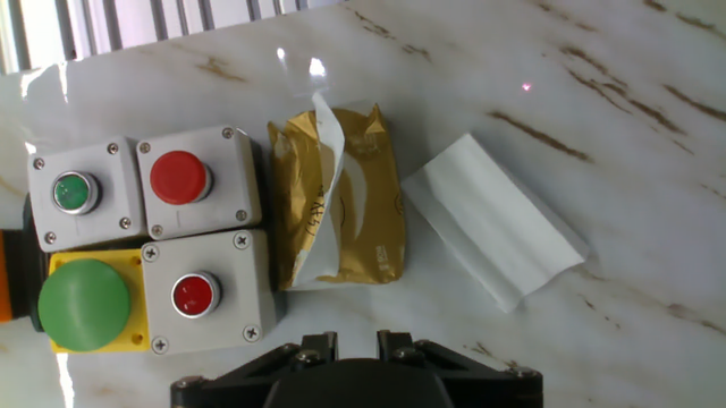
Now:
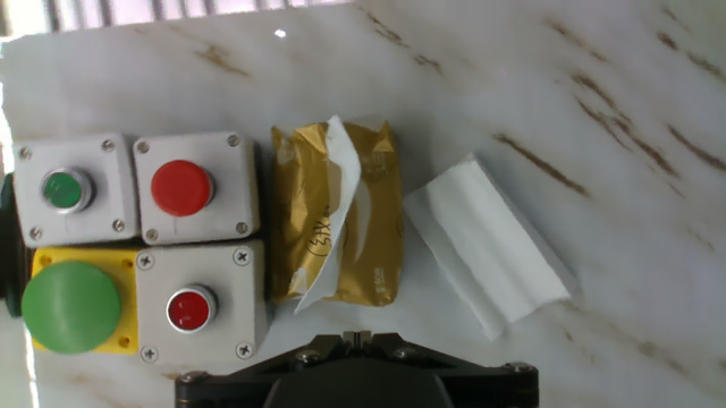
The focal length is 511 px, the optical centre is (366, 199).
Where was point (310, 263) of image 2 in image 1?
[309, 243]
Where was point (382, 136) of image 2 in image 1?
[373, 118]
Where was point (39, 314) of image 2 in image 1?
[54, 314]
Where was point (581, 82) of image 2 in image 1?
[570, 53]
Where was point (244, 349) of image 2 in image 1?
[251, 332]
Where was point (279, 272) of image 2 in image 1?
[285, 262]
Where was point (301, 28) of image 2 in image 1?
[292, 32]
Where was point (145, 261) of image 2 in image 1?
[150, 253]
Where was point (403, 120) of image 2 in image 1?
[395, 107]
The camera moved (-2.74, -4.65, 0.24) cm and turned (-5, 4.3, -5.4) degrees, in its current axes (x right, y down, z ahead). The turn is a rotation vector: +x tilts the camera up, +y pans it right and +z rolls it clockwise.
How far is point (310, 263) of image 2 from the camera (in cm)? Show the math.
Match in image 1: (309, 243)
Lens distortion: small
With the camera's turn undone = (309, 243) rotated by (5, -4.3, 5.4) degrees = (268, 191)
Parallax in y = 191 − 263 = -72 px
Pixels from centre = 191 − 199 = -8 px
Depth = (focal length × move down − pixels from centre × move ahead) ÷ parallax = (511 × (-4.65) − (-8) × 0.24) ÷ (-72) = (-2376.15 − (-1.92)) ÷ (-72) = -2374.23 ÷ (-72) = 33.0 cm
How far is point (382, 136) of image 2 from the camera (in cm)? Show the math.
Match in image 1: (373, 118)
Lens distortion: small
With the camera's turn undone = (373, 118) rotated by (5, -4.3, 5.4) degrees = (344, 71)
Parallax in y = 71 − 136 = -65 px
Pixels from centre = 71 − 199 = -128 px
Depth = (focal length × move down − pixels from centre × move ahead) ÷ parallax = (511 × (-4.65) − (-128) × 0.24) ÷ (-65) = (-2376.15 − (-30.72)) ÷ (-65) = -2345.43 ÷ (-65) = 36.1 cm
